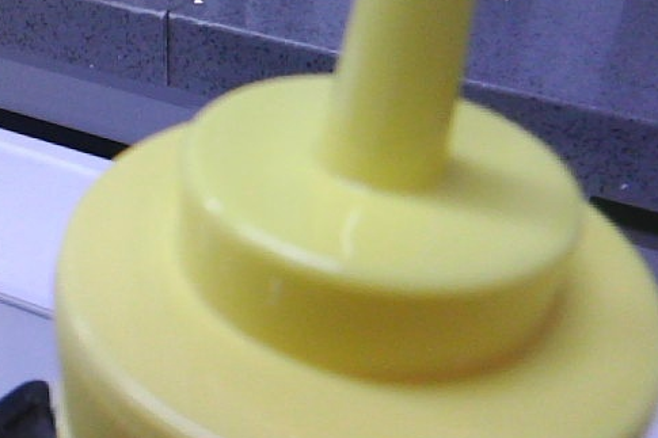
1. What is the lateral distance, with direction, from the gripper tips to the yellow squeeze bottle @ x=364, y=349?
0.4 centimeters right
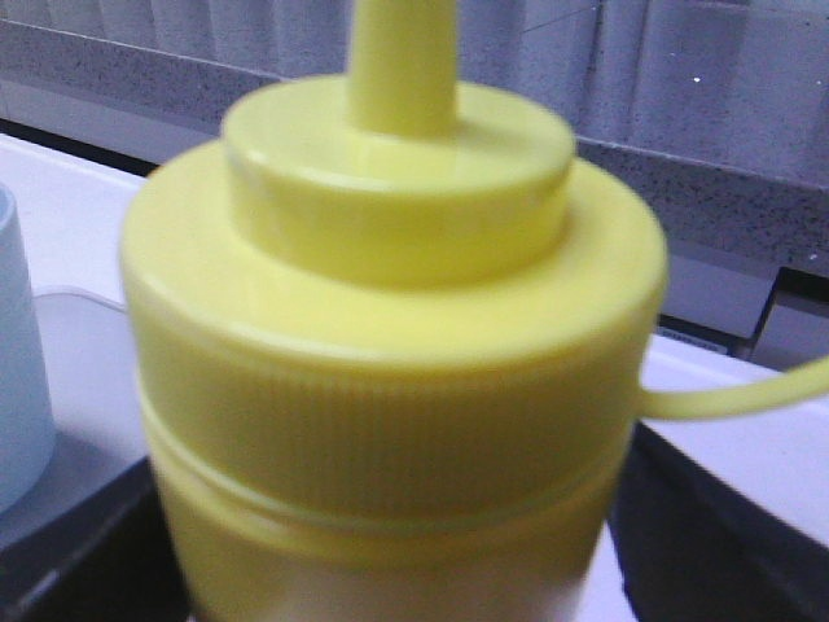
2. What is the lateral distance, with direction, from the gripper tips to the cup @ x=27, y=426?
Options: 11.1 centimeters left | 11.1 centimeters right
11.1 centimeters left
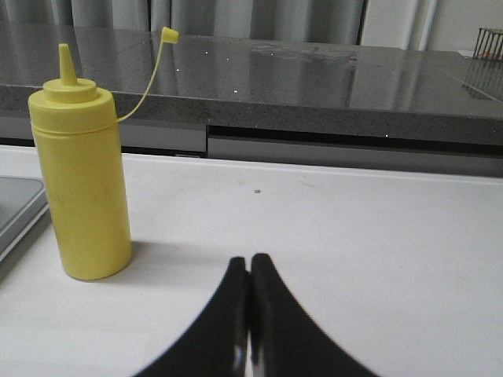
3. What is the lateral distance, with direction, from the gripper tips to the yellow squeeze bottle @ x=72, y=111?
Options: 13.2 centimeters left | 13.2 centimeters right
13.2 centimeters left
